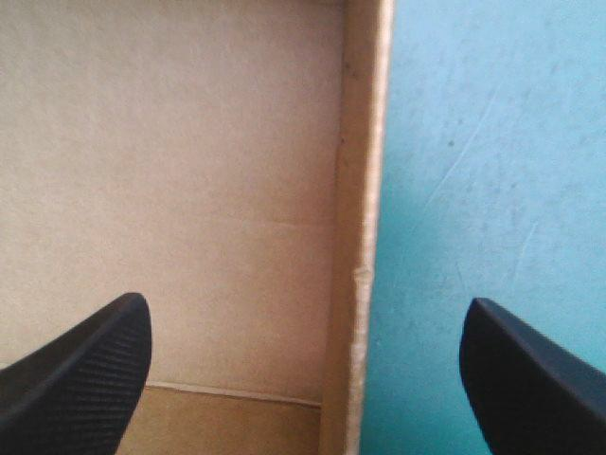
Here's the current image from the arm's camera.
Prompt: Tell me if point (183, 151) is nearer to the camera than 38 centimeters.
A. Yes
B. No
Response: A

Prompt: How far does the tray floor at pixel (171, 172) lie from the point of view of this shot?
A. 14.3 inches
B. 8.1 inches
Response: B

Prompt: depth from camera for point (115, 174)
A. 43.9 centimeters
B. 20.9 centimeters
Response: B

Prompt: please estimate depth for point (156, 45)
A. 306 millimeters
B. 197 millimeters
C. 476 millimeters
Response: B

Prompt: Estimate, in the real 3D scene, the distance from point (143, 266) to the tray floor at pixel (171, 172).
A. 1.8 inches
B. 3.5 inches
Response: A

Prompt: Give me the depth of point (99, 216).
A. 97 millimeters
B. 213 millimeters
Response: B

